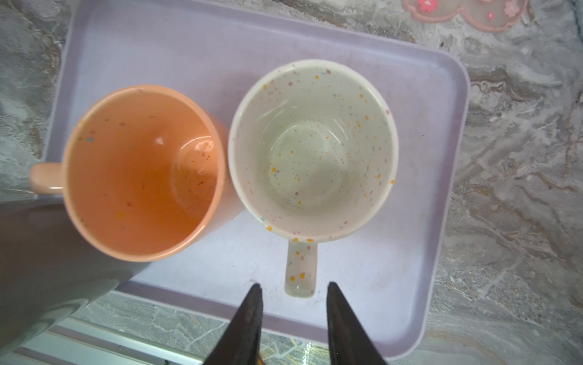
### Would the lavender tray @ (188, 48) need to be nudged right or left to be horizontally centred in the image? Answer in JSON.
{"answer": "right"}

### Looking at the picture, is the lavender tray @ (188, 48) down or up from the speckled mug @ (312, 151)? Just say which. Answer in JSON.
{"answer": "up"}

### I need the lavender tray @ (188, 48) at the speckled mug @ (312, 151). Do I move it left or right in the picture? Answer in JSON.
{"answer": "right"}

